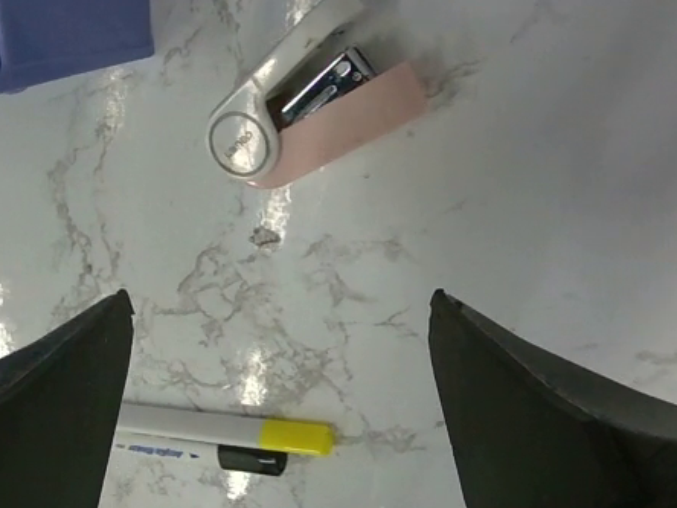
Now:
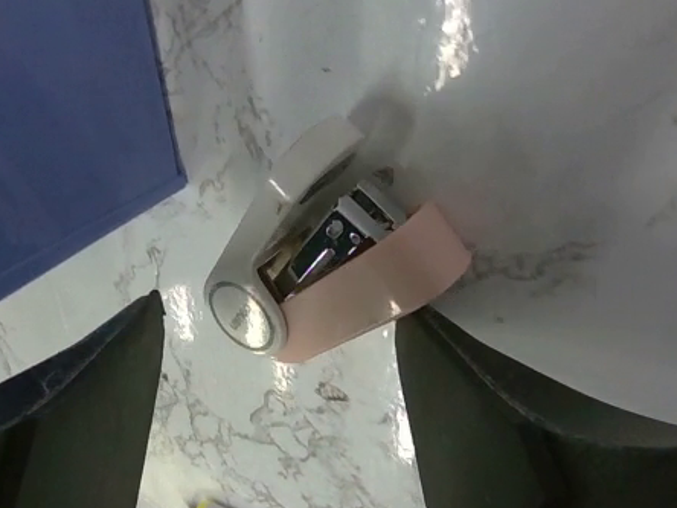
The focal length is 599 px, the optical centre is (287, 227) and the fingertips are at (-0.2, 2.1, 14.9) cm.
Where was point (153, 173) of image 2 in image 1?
[133, 33]
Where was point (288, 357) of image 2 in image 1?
[269, 182]
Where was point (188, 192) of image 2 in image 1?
[152, 62]
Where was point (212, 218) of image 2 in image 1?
[174, 84]
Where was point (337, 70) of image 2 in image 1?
out of view
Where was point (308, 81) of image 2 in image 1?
out of view
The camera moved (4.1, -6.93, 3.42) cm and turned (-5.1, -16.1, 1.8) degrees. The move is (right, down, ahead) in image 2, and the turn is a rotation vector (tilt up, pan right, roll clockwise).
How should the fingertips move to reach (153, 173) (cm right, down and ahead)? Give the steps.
In image 1: (133, 33)
Lens distortion: small
With the camera's turn undone = (133, 33) rotated by (5.1, 16.1, -1.8) degrees = (296, -18)
Disparity in y = -18 - 173 = -191 px
Pixels from centre = -18 - 227 = -245 px
Depth = (focal length * move down - pixels from centre * move ahead) / disparity = (599 * (-6.93) - (-245) * 3.42) / (-191) = (-4151.07 - (-837.9)) / (-191) = -3313.17 / (-191) = 17.3 cm
Right of the camera = (x - centre x) * depth / focal length = (153 - 287) * 17.3 / 599 = -3.9 cm
Down from the camera = (y - centre y) * depth / focal length = (173 - 227) * 17.3 / 599 = -1.6 cm
Offset = (right, down, depth) - fingertips = (-3.9, -1.6, 17.3) - (-0.2, 2.1, 14.9) = (-3.7, -3.7, 2.4) cm
If I closed now, would that point be between the fingertips? no
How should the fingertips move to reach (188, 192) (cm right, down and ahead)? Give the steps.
In image 1: (152, 62)
Lens distortion: small
With the camera's turn undone = (152, 62) rotated by (5.1, 16.1, -1.8) degrees = (315, 9)
Disparity in y = 9 - 192 = -183 px
Pixels from centre = 9 - 227 = -218 px
Depth = (focal length * move down - pixels from centre * move ahead) / disparity = (599 * (-6.93) - (-218) * 3.42) / (-183) = (-4151.07 - (-745.56)) / (-183) = -3405.51 / (-183) = 18.6 cm
Right of the camera = (x - centre x) * depth / focal length = (188 - 287) * 18.6 / 599 = -3.1 cm
Down from the camera = (y - centre y) * depth / focal length = (192 - 227) * 18.6 / 599 = -1.1 cm
Offset = (right, down, depth) - fingertips = (-3.1, -1.1, 18.6) - (-0.2, 2.1, 14.9) = (-2.9, -3.2, 3.7) cm
If I closed now, would that point be between the fingertips? no
